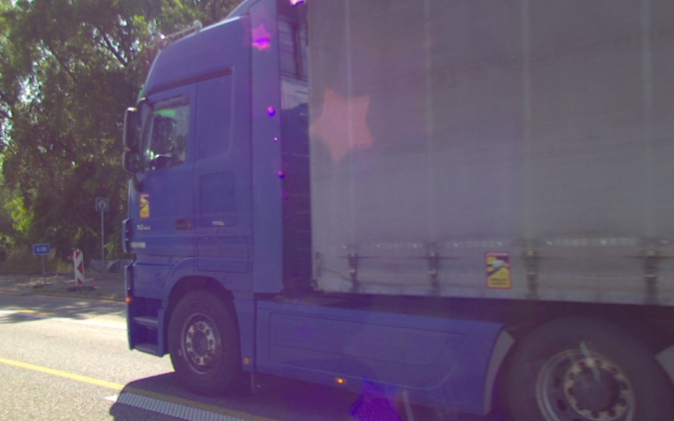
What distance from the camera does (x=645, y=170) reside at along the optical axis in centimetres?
388

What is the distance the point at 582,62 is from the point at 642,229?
1.05 metres

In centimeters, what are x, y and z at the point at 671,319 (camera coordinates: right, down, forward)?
(225, 72, 453)

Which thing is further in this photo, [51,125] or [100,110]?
[51,125]

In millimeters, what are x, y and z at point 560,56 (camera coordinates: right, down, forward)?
(1382, -932, 4202)

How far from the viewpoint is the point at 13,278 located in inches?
1154

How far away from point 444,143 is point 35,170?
35189 millimetres

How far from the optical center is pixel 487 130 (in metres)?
4.47

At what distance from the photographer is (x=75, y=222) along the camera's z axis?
37.6 m

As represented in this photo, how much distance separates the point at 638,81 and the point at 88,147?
1130 inches

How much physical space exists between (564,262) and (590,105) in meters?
0.94

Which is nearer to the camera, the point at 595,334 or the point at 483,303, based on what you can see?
the point at 595,334

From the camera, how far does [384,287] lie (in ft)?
16.0

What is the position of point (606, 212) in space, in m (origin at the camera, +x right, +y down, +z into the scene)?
(1.60, 0.02, 4.01)

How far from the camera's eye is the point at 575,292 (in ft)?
13.5

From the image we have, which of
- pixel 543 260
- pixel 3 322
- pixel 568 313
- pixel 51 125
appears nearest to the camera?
pixel 543 260

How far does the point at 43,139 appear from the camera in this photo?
34.1m

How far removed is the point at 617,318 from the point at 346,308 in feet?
6.32

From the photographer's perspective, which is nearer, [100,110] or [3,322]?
[3,322]

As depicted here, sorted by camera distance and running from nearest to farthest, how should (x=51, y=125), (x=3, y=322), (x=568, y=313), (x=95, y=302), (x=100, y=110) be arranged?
(x=568, y=313) → (x=3, y=322) → (x=95, y=302) → (x=100, y=110) → (x=51, y=125)

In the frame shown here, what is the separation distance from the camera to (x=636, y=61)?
157 inches

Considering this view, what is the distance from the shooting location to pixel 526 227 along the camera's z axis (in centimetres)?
431

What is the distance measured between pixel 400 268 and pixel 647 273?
1638 millimetres
